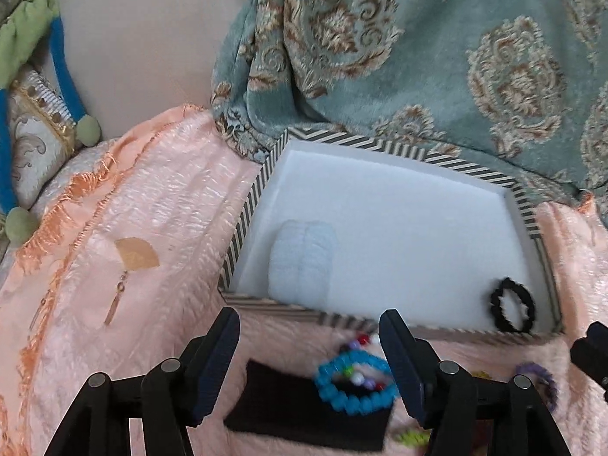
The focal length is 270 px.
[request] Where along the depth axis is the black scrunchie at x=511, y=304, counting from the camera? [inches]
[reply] 8.5 inches
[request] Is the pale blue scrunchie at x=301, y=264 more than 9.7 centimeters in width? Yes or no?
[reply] no
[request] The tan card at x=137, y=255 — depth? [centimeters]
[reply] 24.3 centimeters
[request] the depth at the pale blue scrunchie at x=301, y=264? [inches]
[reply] 7.6 inches
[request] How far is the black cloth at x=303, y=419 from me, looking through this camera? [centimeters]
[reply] 13.8 centimeters
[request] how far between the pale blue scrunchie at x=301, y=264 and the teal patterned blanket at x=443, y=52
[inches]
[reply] 14.1 inches
